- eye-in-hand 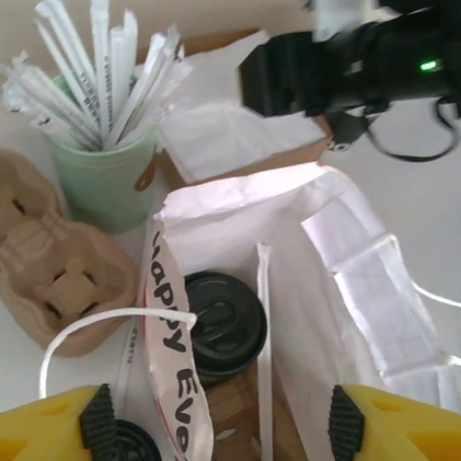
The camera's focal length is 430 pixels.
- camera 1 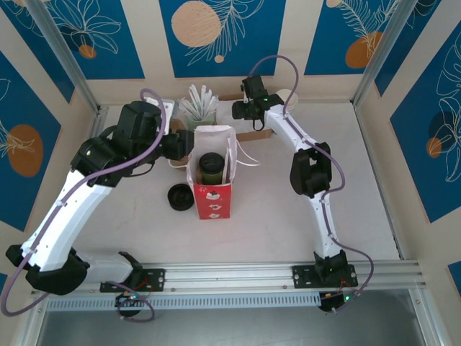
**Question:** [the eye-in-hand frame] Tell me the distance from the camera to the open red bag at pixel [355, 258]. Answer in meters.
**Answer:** 0.267 metres.

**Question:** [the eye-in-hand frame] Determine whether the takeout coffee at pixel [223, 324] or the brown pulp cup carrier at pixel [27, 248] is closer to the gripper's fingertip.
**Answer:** The takeout coffee.

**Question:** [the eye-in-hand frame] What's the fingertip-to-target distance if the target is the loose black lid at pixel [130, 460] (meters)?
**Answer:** 0.328 metres.

